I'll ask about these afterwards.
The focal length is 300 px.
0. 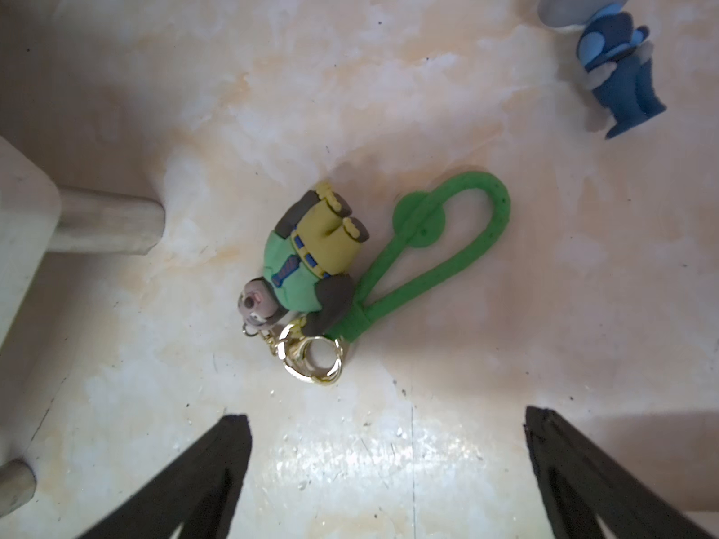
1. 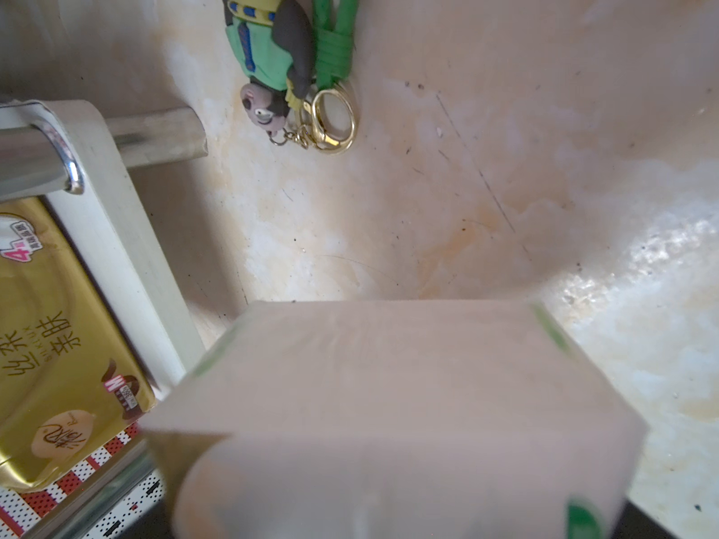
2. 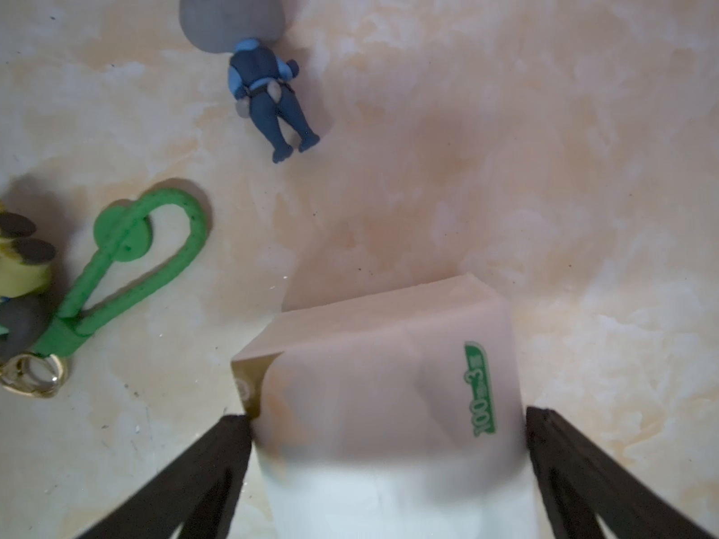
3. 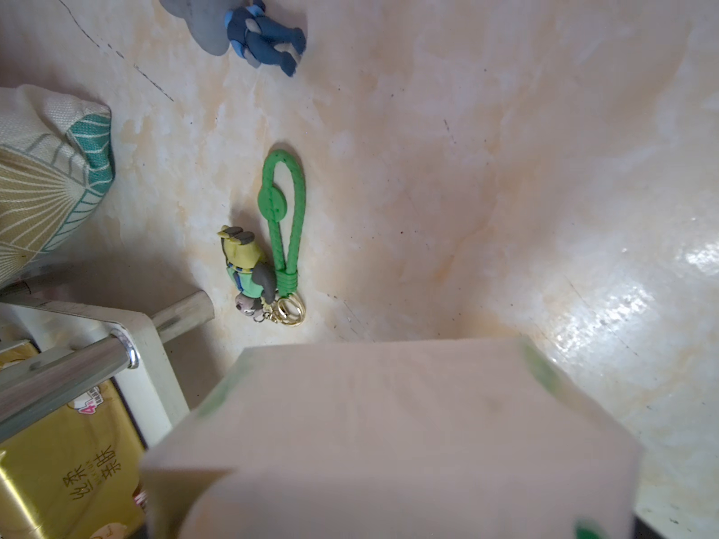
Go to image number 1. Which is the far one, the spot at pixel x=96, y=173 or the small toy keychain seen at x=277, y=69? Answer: Between the spot at pixel x=96, y=173 and the small toy keychain seen at x=277, y=69, the greater distance from the camera belongs to the spot at pixel x=96, y=173.
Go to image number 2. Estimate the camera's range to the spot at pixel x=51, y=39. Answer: From where the picture was taken, the spot at pixel x=51, y=39 is about 0.132 metres away.
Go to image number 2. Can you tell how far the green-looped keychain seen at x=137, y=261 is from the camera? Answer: The estimated depth of the green-looped keychain seen at x=137, y=261 from the camera is 0.144 metres.
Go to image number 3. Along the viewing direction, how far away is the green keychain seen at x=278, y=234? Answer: The camera depth at the green keychain seen at x=278, y=234 is 0.210 metres.
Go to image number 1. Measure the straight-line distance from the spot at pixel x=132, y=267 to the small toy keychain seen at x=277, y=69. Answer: The Euclidean distance from the spot at pixel x=132, y=267 to the small toy keychain seen at x=277, y=69 measures 0.120 metres.
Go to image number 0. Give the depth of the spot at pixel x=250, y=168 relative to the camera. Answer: In camera coordinates, the spot at pixel x=250, y=168 has a depth of 0.149 metres.
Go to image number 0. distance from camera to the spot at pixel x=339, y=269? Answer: From where the picture was taken, the spot at pixel x=339, y=269 is about 0.122 metres away.
